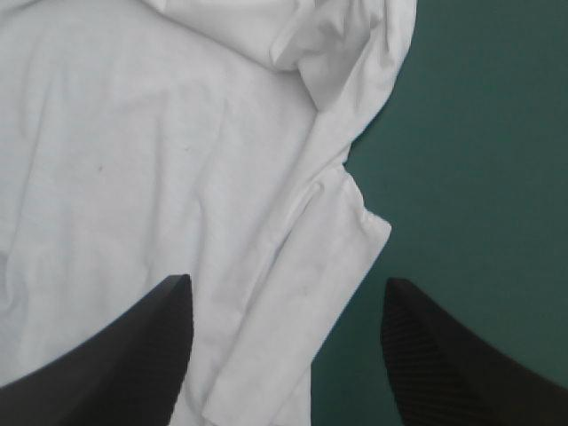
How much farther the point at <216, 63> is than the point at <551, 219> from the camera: 1.9 inches.
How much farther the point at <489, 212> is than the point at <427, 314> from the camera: 8.8 inches.
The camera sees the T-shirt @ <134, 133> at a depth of 14.4 inches.
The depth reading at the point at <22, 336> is 13.9 inches.
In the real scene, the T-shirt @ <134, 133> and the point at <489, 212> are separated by 11.2 inches, point to point.
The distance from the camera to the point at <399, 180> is 13.1 inches.
